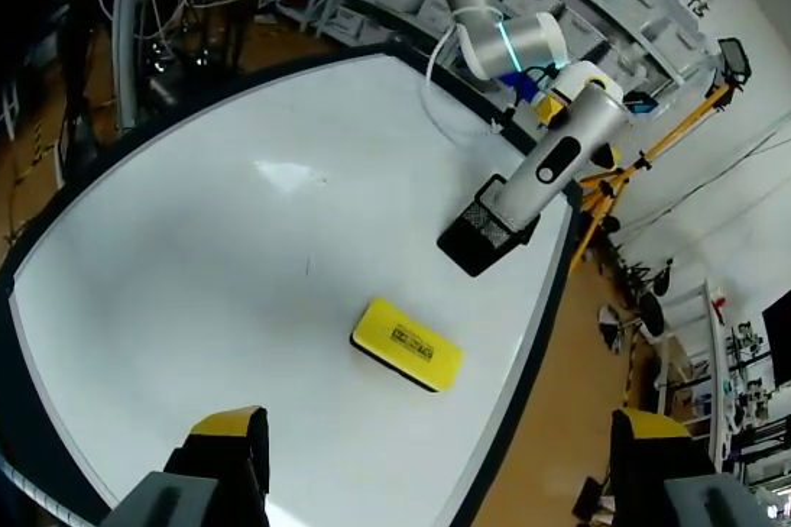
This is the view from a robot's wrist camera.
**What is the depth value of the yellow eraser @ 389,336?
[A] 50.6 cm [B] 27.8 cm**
[B] 27.8 cm

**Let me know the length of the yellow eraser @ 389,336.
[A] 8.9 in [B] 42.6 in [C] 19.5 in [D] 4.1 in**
[D] 4.1 in

